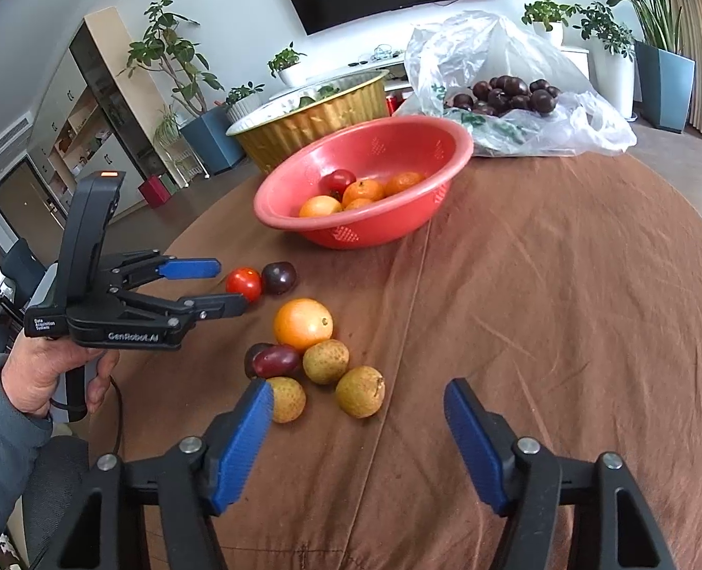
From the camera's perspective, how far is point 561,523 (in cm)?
8.3

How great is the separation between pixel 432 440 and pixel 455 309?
0.272 feet

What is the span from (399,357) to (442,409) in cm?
4.2

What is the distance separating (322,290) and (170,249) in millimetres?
323

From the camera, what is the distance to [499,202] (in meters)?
0.245

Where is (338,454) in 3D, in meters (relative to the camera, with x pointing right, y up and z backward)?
(-0.007, -0.089, -0.148)

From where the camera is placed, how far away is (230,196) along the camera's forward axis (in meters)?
0.477

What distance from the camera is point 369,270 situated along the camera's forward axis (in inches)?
9.36

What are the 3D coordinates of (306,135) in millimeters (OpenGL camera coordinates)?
(-53, 176, -336)

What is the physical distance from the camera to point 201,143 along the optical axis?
2.178 m

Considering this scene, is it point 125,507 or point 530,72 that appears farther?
point 530,72

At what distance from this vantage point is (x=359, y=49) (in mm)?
1714

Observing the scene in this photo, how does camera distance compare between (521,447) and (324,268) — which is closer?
(521,447)

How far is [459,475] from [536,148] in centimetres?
28.6

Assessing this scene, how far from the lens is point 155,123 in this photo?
226.7cm

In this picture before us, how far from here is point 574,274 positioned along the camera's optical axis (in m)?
0.171

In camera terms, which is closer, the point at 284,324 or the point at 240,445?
the point at 240,445

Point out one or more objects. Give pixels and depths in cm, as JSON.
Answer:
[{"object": "orange", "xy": [303, 323], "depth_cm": 18.2}, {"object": "yellowish fruit", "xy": [360, 390], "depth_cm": 14.9}]
